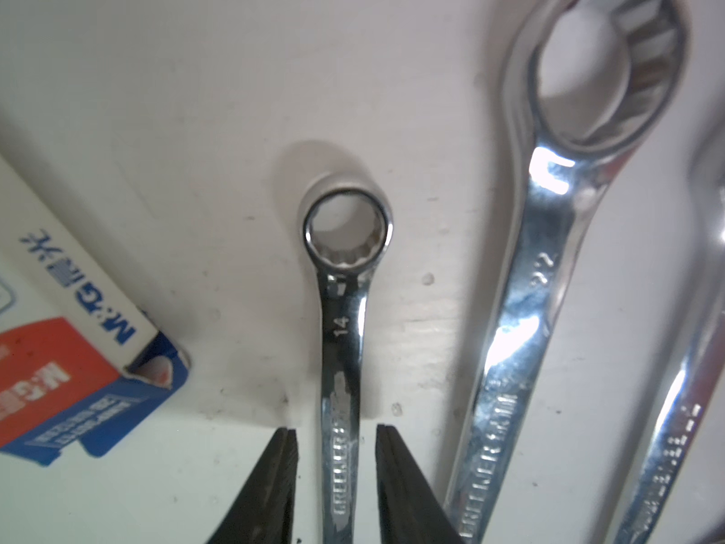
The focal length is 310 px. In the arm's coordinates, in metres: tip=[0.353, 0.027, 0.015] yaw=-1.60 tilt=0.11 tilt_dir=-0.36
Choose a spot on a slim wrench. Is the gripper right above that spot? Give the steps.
Slim wrench: pixel (345, 267)
Where the gripper would land: (338, 434)
Offset right in the image ≈ 0.002 m
Offset up in the image ≈ 0.054 m
Image right, in the arm's axes = (cos(yaw), sin(yaw)) = (cos(-1.60), sin(-1.60)) = (-0.029, -1.000)
Image up, in the arm's axes = (-sin(yaw), cos(yaw)) = (1.000, -0.029)
Move = offset right · image right + offset up · image up = 0.002 · (-0.029, -1.000) + 0.054 · (1.000, -0.029) = (0.054, -0.004) m
Target = tip + move = (0.353, 0.027) + (0.054, -0.004) = (0.407, 0.023) m
Distance to move = √(0.054² + (-0.004)²) = 0.054 m
Lined up (within 0.02 m)? 0.054 ≥ 0.02, so no
